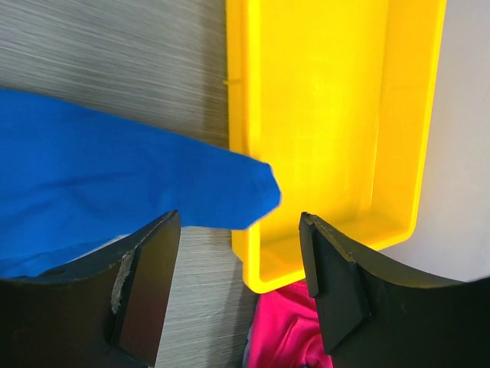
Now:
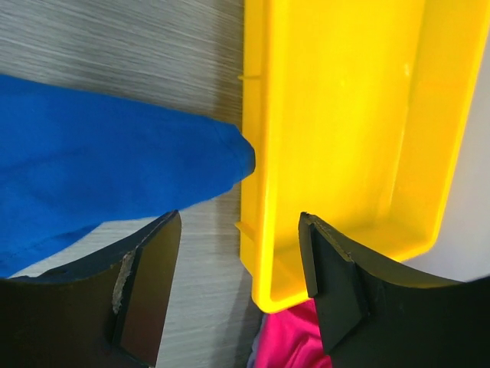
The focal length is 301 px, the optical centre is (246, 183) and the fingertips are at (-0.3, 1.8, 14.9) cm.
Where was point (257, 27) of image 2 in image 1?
[236, 39]
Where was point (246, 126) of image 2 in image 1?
[231, 126]
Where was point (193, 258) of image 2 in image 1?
[188, 248]
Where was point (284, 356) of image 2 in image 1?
[277, 338]
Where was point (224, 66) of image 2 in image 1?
[211, 74]
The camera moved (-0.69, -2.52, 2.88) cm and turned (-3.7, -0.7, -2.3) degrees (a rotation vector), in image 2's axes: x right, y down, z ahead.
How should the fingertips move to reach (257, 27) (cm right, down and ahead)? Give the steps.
Same point in image 1: (236, 39)
Lens distortion: small
Without the rotation = (236, 39) rotated by (3.7, 0.7, 2.3) degrees = (246, 14)
Disparity in y = 14 - 27 = -13 px
Pixels from centre = 14 - 183 = -169 px
Depth = (focal length * move down - pixels from centre * move ahead) / disparity = (301 * (-2.52) - (-169) * 2.88) / (-13) = (-758.52 - (-486.72)) / (-13) = -271.8 / (-13) = 20.9 cm
Right of the camera = (x - centre x) * depth / focal length = (257 - 246) * 20.9 / 301 = 0.8 cm
Down from the camera = (y - centre y) * depth / focal length = (27 - 183) * 20.9 / 301 = -10.8 cm
From the fingertips = (right, down, depth) - fingertips = (0.8, -10.8, 20.9) - (-0.3, 1.8, 14.9) = (1.1, -12.6, 6.0) cm
If I closed now, would that point be between the fingertips? no
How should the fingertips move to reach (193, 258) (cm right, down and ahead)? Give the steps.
Same point in image 1: (188, 248)
Lens distortion: small
Without the rotation = (188, 248) rotated by (3.7, 0.7, 2.3) degrees = (190, 226)
Disparity in y = 226 - 258 = -32 px
Pixels from centre = 226 - 183 = 43 px
Depth = (focal length * move down - pixels from centre * move ahead) / disparity = (301 * (-2.52) - 43 * 2.88) / (-32) = (-758.52 - 123.84) / (-32) = -882.36 / (-32) = 27.6 cm
Right of the camera = (x - centre x) * depth / focal length = (193 - 246) * 27.6 / 301 = -4.9 cm
Down from the camera = (y - centre y) * depth / focal length = (258 - 183) * 27.6 / 301 = 6.9 cm
From the fingertips = (right, down, depth) - fingertips = (-4.9, 6.9, 27.6) - (-0.3, 1.8, 14.9) = (-4.6, 5.1, 12.7) cm
If I closed now, would that point be between the fingertips? no
